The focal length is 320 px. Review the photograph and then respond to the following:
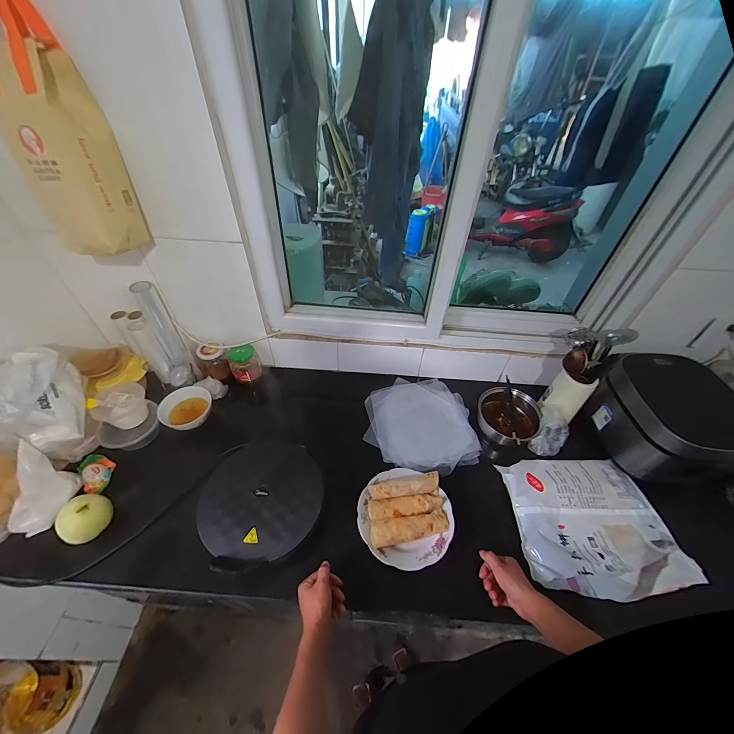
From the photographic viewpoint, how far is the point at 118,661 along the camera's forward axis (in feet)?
3.72

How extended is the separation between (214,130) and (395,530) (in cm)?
84.5

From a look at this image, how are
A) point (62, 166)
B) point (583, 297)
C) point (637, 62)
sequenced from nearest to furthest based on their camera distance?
point (62, 166) < point (583, 297) < point (637, 62)

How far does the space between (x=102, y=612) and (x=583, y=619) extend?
1398 mm

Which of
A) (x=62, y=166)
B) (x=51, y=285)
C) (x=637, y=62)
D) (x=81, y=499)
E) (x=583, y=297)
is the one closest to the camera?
(x=62, y=166)

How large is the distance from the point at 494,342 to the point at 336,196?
1884mm

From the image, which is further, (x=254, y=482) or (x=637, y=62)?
(x=637, y=62)

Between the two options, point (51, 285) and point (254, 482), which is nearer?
point (254, 482)

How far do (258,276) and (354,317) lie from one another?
27.1cm

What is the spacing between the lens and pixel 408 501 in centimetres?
68.7

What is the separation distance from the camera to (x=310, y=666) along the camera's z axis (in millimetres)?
452

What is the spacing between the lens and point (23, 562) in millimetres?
745

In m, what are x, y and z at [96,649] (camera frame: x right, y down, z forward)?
(-0.901, 0.941, 1.049)

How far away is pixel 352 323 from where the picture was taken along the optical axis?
89.0 centimetres

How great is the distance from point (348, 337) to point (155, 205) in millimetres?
536

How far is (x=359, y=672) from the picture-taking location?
1.12 meters

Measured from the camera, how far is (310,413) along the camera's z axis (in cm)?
109.7

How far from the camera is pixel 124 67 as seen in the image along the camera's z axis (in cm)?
53.2

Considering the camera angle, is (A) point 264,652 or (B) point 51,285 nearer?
(B) point 51,285

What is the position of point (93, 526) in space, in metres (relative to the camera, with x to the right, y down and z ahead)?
(-0.552, 0.322, 0.637)

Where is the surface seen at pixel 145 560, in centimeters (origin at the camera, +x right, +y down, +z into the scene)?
(-76.9, 67.3, 109.7)

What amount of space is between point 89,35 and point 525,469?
3.856 ft

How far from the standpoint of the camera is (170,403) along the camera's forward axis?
31.90 inches
